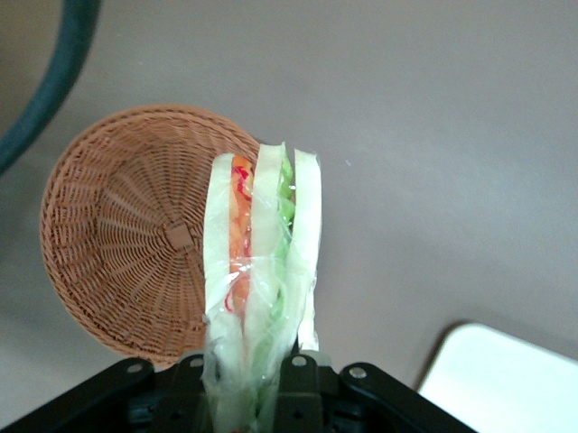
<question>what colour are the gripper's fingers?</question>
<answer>black</answer>
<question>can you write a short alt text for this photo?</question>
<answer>a robot gripper holds a plastic-wrapped sandwich near a round woven basket on a grey surface.</answer>
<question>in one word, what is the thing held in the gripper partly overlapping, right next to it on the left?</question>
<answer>basket</answer>
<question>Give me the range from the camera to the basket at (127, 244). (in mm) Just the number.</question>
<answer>424</answer>
